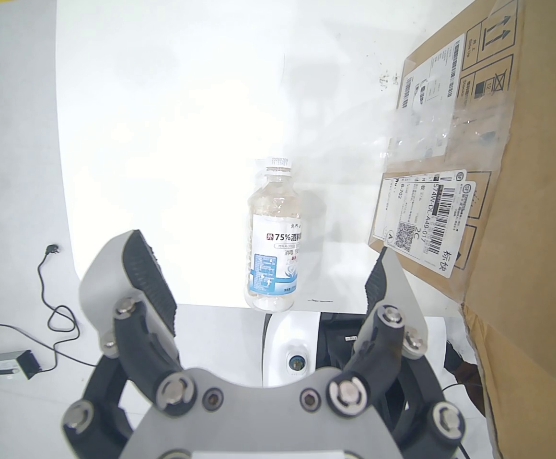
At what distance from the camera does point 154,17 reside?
0.819 ft

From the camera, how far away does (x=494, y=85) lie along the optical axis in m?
0.147

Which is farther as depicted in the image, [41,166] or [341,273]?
[41,166]

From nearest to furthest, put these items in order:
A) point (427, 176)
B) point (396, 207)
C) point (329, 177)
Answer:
1. point (427, 176)
2. point (396, 207)
3. point (329, 177)

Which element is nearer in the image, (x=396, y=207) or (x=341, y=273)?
(x=396, y=207)

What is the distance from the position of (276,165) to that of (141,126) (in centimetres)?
17.9

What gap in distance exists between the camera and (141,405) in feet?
3.417

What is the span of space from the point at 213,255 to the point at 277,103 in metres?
0.212

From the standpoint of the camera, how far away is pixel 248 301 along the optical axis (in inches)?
10.73

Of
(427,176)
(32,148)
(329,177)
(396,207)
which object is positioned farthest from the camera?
(32,148)

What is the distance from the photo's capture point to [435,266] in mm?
186

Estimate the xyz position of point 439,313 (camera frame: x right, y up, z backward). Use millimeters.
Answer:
(239, -124, -338)

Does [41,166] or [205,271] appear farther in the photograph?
[41,166]

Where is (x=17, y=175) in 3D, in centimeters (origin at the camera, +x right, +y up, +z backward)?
(-105.5, 22.3, -80.4)

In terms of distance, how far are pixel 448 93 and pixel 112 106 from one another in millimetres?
359

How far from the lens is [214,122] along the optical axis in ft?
0.919

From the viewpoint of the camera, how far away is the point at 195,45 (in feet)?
0.856

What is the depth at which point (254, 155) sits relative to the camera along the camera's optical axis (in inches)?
11.49

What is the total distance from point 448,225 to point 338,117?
7.19 inches

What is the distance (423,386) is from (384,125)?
0.972ft

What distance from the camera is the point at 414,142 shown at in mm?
246

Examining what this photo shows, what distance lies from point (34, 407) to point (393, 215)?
1.902m

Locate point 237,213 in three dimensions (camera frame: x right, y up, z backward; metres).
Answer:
(-0.055, 0.022, -0.305)
